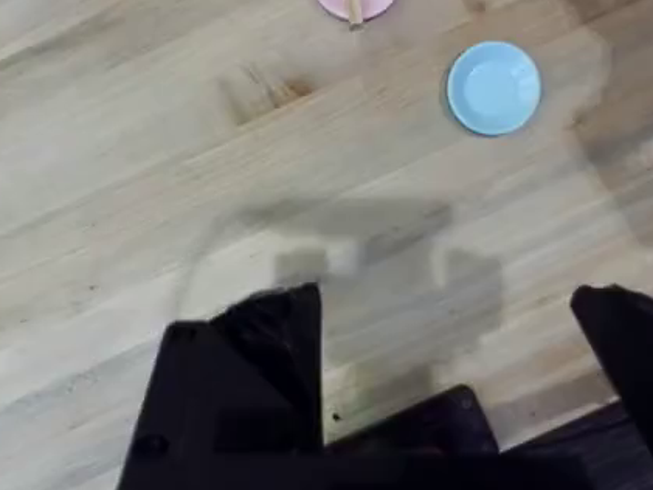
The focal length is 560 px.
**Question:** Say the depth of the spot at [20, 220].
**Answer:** about 19.4 inches

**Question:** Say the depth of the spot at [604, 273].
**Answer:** about 19.7 inches

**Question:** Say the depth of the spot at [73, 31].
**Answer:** about 19.3 inches

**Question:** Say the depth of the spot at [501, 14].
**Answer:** about 19.5 inches

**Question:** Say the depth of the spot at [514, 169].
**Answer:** about 19.6 inches

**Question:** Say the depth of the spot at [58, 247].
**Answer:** about 19.4 inches

